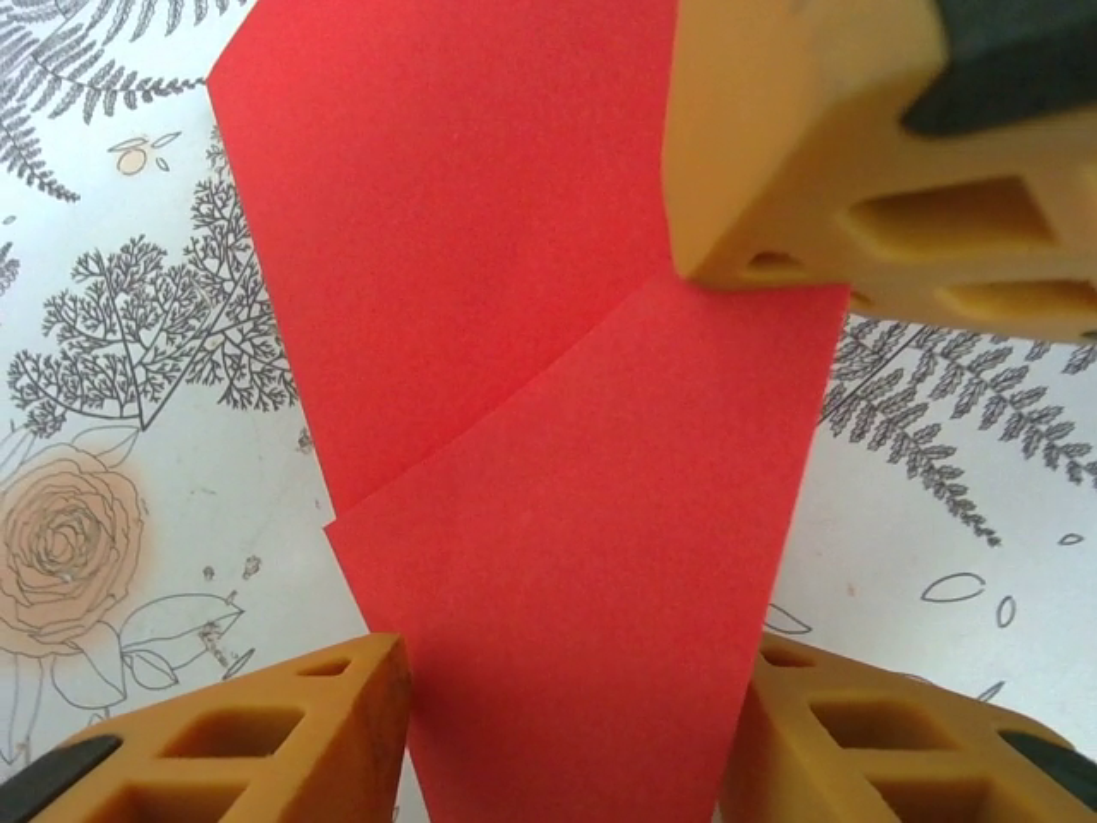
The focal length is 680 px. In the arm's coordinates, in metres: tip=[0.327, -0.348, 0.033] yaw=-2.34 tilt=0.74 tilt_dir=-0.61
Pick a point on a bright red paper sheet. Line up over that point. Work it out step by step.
Bright red paper sheet: at (561, 436)
Where the gripper would land: (555, 663)
Error right in the picture ≈ 0.004 m
Error up in the picture ≈ 0.028 m
Picture right, in the arm's axes = (cos(yaw), sin(yaw)) = (cos(-2.34), sin(-2.34)) = (-0.696, -0.718)
Picture up, in the arm's axes = (-sin(yaw), cos(yaw)) = (0.718, -0.696)
Move = error right × picture right + error up × picture up = 0.004 × (-0.696, -0.718) + 0.028 × (0.718, -0.696) = (0.017, -0.022) m
New position = tip + move = (0.327, -0.348) + (0.017, -0.022) = (0.344, -0.370) m
Distance to move = √(0.017² + (-0.022)²) = 0.028 m
Lined up to begin with (within 0.02 m)? 0.028 ≥ 0.02, so no
